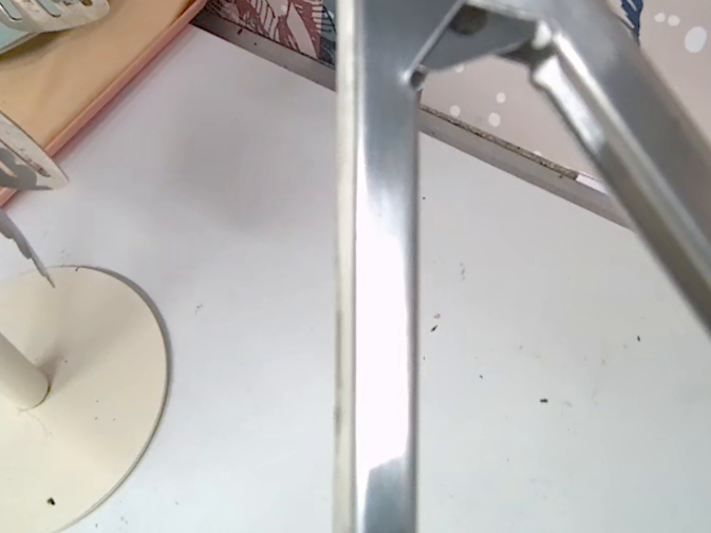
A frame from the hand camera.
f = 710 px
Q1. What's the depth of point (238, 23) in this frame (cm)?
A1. 55

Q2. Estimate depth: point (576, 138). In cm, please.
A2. 9

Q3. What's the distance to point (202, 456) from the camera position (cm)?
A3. 37

